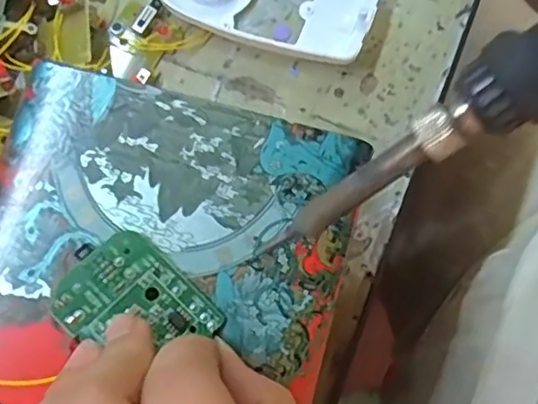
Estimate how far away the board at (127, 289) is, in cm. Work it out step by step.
Endpoints: (50, 310), (221, 311)
Physical span ≈ 5.0 cm
Span in pixels = √((221 - 50)² + (311 - 310)²) = 171 px
Focal length ≈ 620 px
Depth = focal length · physical span / span in pixels = 620 · 5.0 / 171 = 18.1 cm
